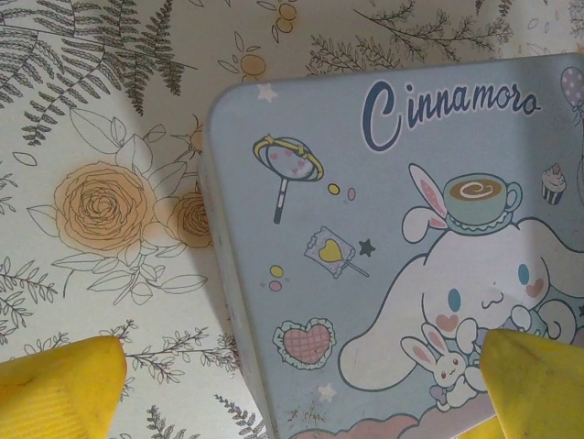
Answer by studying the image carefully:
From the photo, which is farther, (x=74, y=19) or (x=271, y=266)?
(x=74, y=19)

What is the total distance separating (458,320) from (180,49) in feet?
0.55

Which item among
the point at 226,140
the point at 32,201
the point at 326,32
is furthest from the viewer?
the point at 326,32

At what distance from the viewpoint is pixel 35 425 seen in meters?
0.07

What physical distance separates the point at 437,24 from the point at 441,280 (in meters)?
0.18

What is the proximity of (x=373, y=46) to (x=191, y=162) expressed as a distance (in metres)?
0.12

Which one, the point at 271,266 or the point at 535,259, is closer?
the point at 271,266

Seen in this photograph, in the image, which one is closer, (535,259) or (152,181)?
(535,259)

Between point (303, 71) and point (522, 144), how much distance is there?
111 mm

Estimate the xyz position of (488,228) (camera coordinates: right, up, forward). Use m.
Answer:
(0.072, -0.003, 0.130)

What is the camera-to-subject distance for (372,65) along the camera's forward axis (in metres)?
0.20

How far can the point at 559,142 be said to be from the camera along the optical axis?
0.469 ft

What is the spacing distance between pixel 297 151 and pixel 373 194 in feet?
0.09

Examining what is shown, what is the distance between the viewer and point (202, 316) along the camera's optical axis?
6.64 inches

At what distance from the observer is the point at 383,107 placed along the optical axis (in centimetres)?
11.8

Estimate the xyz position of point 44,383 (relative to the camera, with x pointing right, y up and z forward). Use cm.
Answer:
(-4.8, -3.2, 6.9)

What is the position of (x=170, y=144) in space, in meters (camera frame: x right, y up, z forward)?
(-0.057, 0.035, 0.168)

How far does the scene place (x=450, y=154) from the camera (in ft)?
0.41

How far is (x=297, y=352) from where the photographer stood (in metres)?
0.10

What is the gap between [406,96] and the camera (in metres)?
0.12

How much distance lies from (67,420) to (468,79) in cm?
15.6

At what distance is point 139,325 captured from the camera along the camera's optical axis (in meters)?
0.16

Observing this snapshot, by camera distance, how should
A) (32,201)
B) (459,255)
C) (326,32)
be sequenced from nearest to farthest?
(459,255)
(32,201)
(326,32)
